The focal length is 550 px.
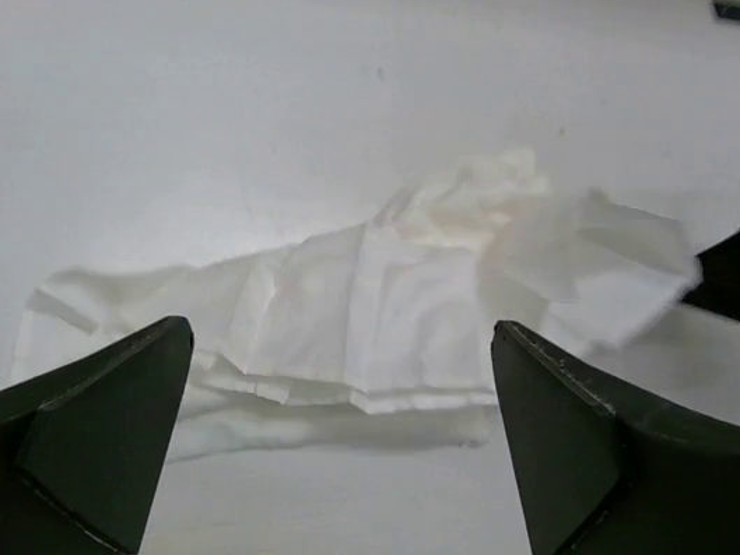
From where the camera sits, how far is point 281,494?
41.7 cm

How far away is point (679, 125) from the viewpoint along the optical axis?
66.2 centimetres

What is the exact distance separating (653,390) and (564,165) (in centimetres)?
24.7

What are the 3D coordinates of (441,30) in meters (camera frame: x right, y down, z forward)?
(0.075, -0.262, 0.577)

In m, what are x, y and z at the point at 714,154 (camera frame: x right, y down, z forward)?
(0.420, -0.150, 0.670)

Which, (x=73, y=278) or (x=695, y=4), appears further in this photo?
(x=695, y=4)

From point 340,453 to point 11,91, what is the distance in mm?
388

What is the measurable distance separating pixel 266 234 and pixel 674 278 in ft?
1.077

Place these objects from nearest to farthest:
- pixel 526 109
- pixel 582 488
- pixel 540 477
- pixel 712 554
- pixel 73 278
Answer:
pixel 712 554 < pixel 582 488 < pixel 540 477 < pixel 73 278 < pixel 526 109

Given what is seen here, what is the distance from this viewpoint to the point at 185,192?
1.468 ft

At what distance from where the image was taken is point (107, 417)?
102mm

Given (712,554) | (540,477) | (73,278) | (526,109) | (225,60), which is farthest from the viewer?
(526,109)

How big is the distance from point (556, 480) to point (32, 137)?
0.461 m

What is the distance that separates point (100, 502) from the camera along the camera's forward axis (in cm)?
10.0

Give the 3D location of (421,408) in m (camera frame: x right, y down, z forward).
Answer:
(0.042, 0.108, 0.455)

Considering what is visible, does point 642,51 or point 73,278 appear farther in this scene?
point 642,51

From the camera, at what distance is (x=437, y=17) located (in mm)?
579

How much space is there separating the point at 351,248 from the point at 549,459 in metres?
0.383

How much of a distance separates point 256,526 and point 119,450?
1.104 ft

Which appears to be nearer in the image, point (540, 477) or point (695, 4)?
point (540, 477)

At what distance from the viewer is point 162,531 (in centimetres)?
38.8

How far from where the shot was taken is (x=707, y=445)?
65 mm

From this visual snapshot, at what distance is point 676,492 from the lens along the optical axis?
0.210ft
